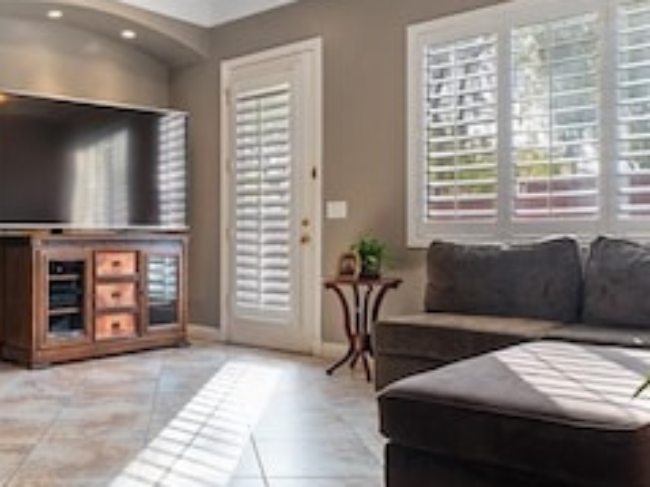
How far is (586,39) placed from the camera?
4.28 metres

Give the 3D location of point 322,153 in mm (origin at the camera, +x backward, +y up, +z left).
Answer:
(-5300, 667, 70)

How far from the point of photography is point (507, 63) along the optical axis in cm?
453

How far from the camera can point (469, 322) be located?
388 cm

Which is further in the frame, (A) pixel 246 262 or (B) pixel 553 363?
(A) pixel 246 262

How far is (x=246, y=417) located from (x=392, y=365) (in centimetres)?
91

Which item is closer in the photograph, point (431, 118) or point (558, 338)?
point (558, 338)

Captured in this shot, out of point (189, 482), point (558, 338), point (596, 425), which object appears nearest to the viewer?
point (596, 425)

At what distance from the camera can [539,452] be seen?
1.92m

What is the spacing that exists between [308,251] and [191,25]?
7.07ft

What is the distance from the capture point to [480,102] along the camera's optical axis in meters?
4.63

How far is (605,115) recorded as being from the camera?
4200 millimetres

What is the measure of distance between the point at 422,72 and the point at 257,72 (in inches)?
56.4

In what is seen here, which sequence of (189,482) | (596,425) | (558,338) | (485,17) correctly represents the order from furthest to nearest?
(485,17) → (558,338) → (189,482) → (596,425)

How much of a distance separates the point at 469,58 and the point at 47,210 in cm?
302

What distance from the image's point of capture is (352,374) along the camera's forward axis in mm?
4754

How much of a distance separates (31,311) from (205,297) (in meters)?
1.74

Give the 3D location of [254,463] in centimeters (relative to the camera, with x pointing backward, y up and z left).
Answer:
(-276, -86, 30)

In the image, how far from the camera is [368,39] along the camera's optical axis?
509 centimetres

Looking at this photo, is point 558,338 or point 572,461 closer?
point 572,461

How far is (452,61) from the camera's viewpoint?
4.75 metres

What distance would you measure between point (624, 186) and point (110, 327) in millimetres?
3416

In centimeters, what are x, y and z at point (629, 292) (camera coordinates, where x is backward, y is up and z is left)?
(-382, -24, -144)
